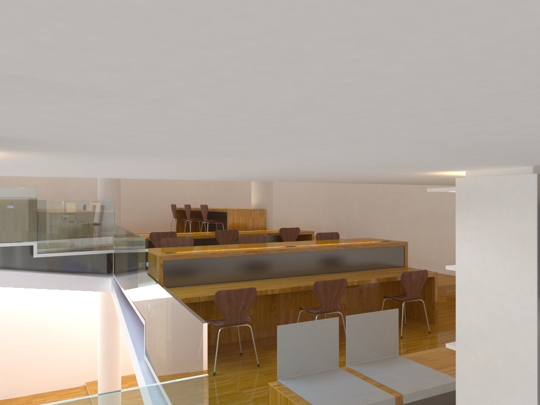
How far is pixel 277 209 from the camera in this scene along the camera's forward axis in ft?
38.9

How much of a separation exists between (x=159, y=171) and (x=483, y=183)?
1.28 m

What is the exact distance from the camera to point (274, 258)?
5.03 metres

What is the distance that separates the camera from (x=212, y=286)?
180 inches

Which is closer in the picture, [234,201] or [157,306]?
[157,306]

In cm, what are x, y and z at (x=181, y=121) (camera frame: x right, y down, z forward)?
(-14, -13, 73)

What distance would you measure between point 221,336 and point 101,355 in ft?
17.4

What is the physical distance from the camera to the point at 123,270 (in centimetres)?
601

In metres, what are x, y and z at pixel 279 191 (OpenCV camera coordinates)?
(0.23, -0.27, 11.76)

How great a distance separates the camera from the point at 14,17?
32 centimetres

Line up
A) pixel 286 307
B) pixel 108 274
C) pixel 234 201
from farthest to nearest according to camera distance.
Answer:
pixel 234 201 > pixel 108 274 > pixel 286 307

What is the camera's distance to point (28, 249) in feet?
22.5

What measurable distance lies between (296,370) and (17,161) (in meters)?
2.11

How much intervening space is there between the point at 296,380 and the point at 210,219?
8.31m

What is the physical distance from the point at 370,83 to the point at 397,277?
492 centimetres

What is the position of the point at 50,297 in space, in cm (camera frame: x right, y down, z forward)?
(-482, 208, 1028)

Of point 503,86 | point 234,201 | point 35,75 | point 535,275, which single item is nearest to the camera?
point 35,75

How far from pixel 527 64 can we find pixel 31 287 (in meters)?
7.30

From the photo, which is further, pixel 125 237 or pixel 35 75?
pixel 125 237

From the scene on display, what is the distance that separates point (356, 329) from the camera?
3.13 m

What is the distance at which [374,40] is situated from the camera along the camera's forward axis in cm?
36

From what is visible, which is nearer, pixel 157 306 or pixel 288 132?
pixel 288 132

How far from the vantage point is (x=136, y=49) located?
0.38 m
